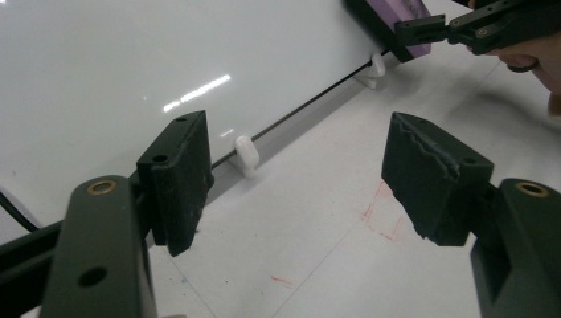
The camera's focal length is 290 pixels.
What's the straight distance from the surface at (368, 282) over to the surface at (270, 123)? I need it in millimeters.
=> 125 millimeters
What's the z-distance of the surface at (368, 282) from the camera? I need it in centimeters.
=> 18 centimeters
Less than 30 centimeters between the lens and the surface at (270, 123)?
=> Yes
